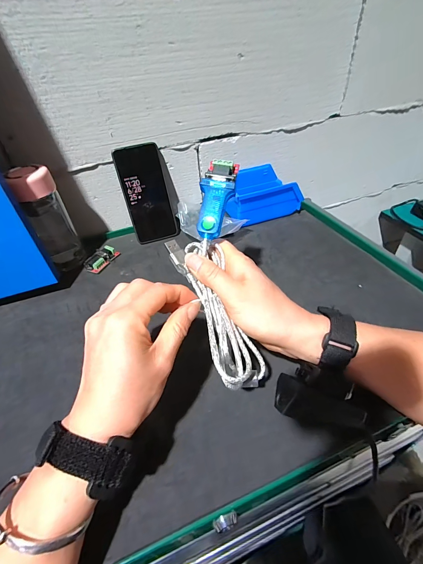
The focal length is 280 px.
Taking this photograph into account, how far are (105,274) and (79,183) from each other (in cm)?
16.5

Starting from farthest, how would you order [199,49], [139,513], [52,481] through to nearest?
[199,49] > [139,513] > [52,481]

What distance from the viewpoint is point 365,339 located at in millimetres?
235

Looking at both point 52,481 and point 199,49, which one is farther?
point 199,49

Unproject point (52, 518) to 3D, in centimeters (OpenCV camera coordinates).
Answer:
(-9.3, 13.8, 16.3)

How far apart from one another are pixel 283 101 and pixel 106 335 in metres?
0.532

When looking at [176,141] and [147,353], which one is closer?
[147,353]

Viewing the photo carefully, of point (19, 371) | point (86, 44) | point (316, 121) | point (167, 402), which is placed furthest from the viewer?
point (316, 121)

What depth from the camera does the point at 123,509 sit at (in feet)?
0.740

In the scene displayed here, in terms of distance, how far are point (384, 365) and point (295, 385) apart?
0.076 meters

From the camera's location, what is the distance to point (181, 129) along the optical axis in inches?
18.85

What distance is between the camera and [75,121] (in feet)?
1.373

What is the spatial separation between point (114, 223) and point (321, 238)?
0.383 meters

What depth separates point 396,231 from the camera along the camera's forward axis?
0.792 m

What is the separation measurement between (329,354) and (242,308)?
0.081 meters

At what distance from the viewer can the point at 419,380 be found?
0.227 metres

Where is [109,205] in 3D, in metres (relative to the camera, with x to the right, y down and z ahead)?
(-0.187, -0.141, 0.513)

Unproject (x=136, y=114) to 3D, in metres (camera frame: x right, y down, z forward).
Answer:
(-0.120, -0.266, 0.442)

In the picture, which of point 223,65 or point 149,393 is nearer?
point 149,393

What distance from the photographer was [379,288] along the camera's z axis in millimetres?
392

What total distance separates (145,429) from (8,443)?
140 mm

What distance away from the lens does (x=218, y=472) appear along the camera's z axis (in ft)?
0.791

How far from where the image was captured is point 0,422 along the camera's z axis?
0.953 feet
